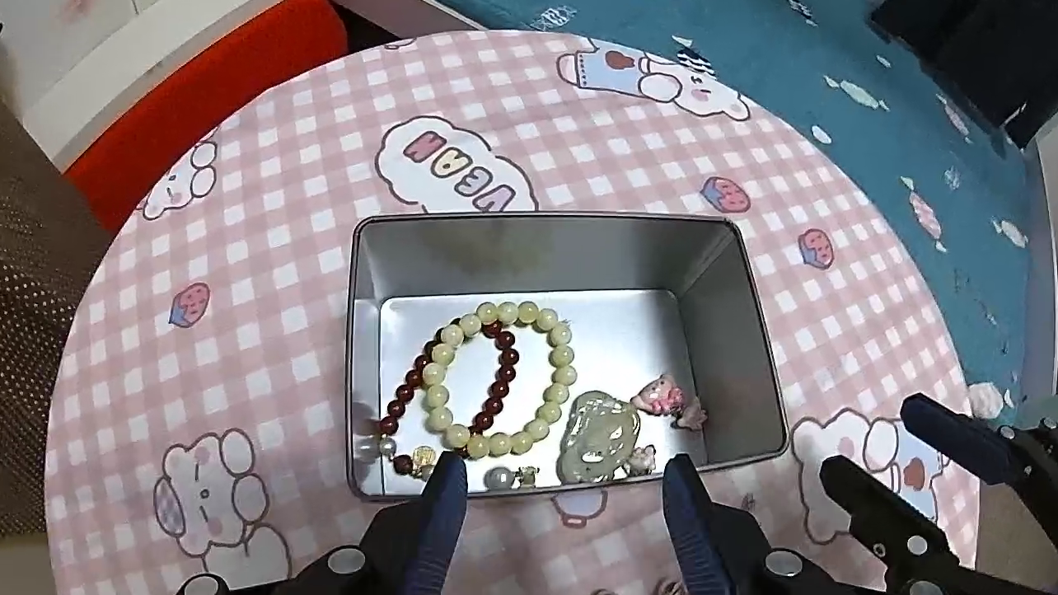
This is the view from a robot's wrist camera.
- Find the true width of the pale jade pendant. Give it in m. Use a full sentence.
- Side to side, the width of the pale jade pendant is about 0.031 m.
- How do the pale jade pendant and the metal tin compare, which is closer to the camera? Use a full sentence.
- Of the metal tin and the pale jade pendant, the one nearer the lens is the metal tin.
- How far apart, point to point, are the metal tin near (761, 368) and the pale jade pendant near (596, 438)? Give it in m. Use a full sentence.
- The direct distance between the metal tin and the pale jade pendant works out to 0.075 m.
